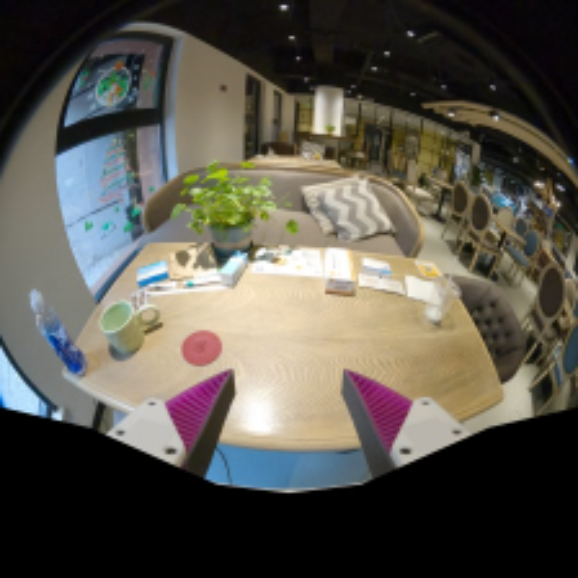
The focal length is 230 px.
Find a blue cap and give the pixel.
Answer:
(55, 336)

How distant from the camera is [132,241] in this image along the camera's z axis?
137.9cm

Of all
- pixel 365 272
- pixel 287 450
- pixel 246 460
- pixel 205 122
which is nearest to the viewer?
pixel 287 450

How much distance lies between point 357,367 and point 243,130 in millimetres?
3811

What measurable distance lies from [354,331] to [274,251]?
38.7 centimetres

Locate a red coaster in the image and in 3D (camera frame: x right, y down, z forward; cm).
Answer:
(202, 347), at (-18.6, 12.6, 44.2)

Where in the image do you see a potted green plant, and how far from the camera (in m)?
(228,205), 0.572 m

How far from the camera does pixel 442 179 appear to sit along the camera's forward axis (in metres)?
4.328

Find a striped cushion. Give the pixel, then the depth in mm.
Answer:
(352,212), 1309 mm

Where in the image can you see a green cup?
(122, 326)

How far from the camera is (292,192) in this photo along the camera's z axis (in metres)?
1.536

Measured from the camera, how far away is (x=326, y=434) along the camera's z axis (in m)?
0.316

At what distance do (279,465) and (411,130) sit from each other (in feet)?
23.478

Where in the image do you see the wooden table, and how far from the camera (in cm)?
(298, 349), 45.5 cm

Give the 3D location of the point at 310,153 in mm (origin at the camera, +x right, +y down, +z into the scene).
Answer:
(349, -2293, 3358)

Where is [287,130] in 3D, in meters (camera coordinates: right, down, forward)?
(-0.073, -4.126, 4.857)

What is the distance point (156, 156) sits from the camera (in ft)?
4.552

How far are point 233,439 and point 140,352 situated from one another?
0.286 meters

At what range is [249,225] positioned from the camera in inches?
25.49

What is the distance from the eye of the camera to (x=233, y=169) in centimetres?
149.3

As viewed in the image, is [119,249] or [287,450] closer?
[287,450]

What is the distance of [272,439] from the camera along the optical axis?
307 millimetres

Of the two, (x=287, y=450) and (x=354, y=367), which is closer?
(x=287, y=450)
